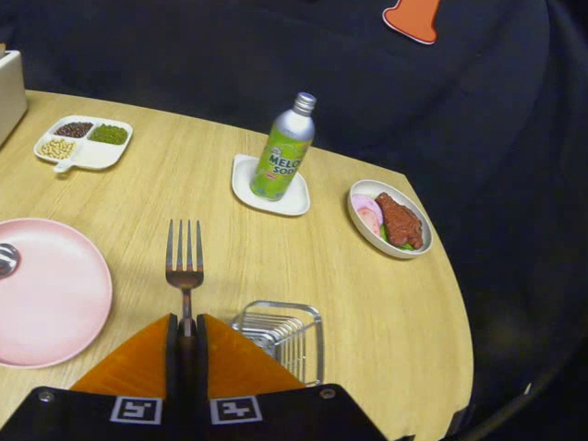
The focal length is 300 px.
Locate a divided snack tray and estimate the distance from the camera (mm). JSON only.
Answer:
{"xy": [84, 142], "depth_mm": 393}

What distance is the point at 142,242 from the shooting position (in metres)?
0.337

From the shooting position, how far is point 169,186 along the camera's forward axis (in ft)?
1.393

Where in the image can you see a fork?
(186, 280)

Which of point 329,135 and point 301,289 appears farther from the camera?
point 329,135

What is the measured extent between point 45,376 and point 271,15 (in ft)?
2.539

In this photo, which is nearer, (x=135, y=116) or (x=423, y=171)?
(x=135, y=116)

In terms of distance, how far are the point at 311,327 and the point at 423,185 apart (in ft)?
2.375

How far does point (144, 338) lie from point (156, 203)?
1.066ft

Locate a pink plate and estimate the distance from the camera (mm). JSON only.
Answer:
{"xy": [51, 311], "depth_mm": 217}

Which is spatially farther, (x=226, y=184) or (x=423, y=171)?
(x=423, y=171)

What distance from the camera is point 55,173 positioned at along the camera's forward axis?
343 mm

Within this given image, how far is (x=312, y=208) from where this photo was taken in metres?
0.518

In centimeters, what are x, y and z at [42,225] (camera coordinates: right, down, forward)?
(-28.3, 1.4, 25.9)

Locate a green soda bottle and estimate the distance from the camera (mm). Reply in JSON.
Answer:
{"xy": [284, 149], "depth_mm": 412}

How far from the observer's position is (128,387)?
7.1 cm

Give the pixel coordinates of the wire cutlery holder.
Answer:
[283, 334]

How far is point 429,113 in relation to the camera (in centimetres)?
72.0

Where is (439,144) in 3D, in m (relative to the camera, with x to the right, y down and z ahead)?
(0.450, -0.229, 0.794)

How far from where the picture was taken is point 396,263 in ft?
1.644

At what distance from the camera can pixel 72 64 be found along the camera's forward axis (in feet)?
1.677

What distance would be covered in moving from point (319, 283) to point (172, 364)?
1.066 feet
